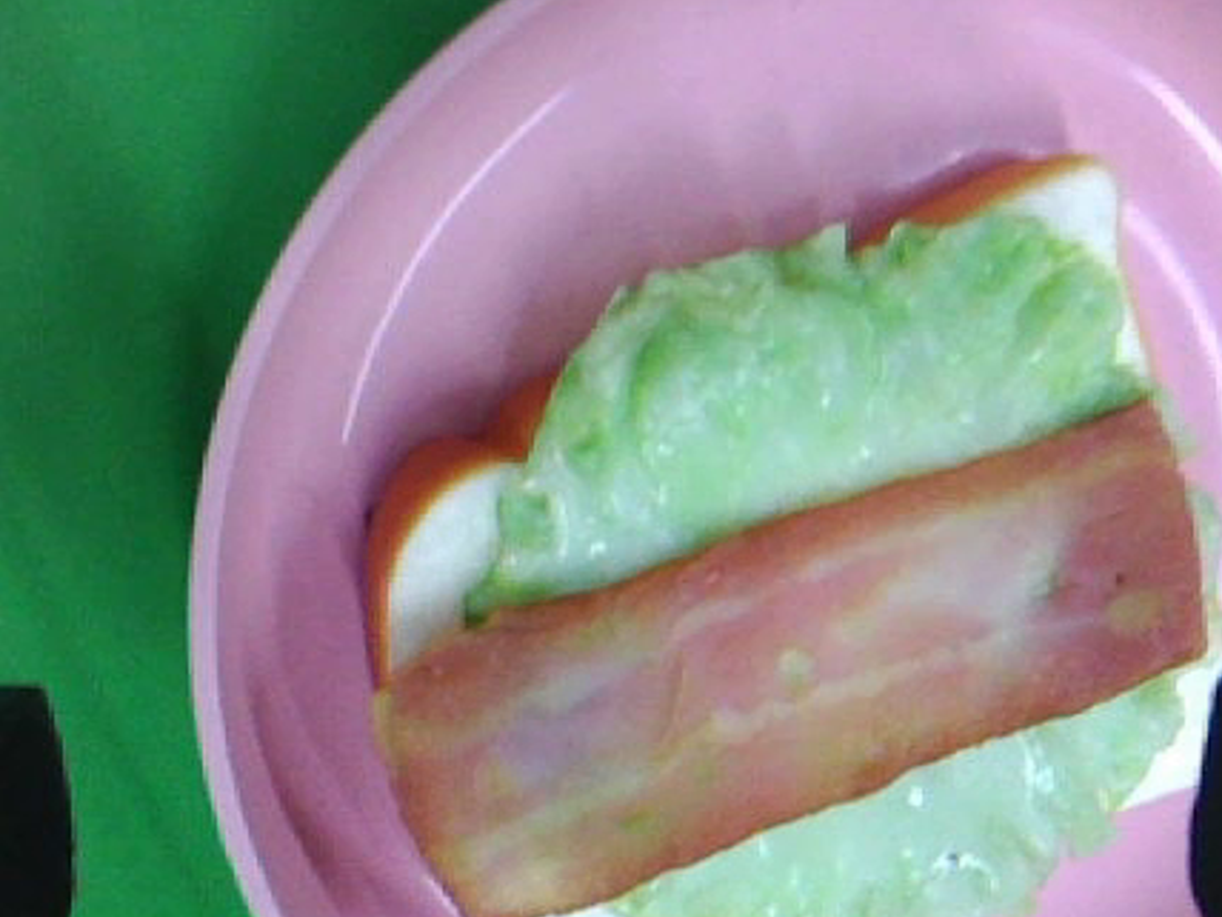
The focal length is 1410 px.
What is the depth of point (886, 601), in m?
0.210
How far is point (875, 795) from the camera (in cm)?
21.9
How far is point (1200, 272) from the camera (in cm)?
23.9
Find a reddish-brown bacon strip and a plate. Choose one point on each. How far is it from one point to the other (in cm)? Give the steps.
Reddish-brown bacon strip: at (589, 741), depth ≈ 20.2 cm
Plate: at (746, 69), depth ≈ 21.5 cm
Offset across the image ≈ 10.2 cm
Depth offset = 21.5 - 20.2 = 1.3 cm
Total distance = √(offset across the image² + depth offset²) = √(10.2² + 1.3²) = 10.3 cm
